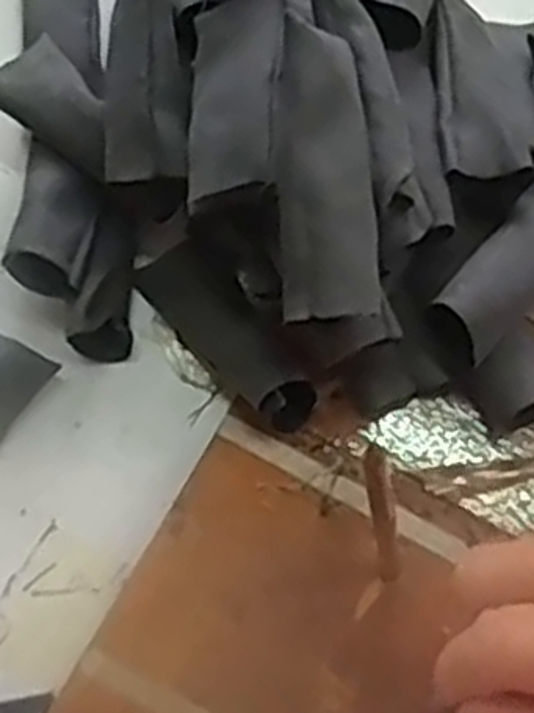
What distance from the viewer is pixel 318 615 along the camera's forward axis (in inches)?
16.13

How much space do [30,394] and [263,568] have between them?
12.5 cm

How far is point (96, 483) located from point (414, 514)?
0.134 m

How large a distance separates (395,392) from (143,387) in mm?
110

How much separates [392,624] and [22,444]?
173 millimetres

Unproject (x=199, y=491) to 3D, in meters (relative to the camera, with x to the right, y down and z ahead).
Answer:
(-0.026, 0.054, 0.430)

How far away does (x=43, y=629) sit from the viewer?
1.416ft

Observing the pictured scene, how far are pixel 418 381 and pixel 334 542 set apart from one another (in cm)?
7.3

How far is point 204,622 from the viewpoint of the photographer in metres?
0.413

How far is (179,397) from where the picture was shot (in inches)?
17.84

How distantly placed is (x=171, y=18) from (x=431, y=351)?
0.582ft

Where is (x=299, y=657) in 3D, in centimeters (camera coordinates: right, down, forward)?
(1.4, 11.3, 40.5)

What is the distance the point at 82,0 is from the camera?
0.503 meters

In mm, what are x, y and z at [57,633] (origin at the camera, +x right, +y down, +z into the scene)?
(-82, 108, 431)

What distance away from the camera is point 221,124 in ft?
1.223

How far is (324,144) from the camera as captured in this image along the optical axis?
0.347m

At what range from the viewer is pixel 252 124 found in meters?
0.367

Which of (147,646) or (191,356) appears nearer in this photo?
(147,646)

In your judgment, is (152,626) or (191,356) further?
(191,356)

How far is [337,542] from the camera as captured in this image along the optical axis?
0.417 meters
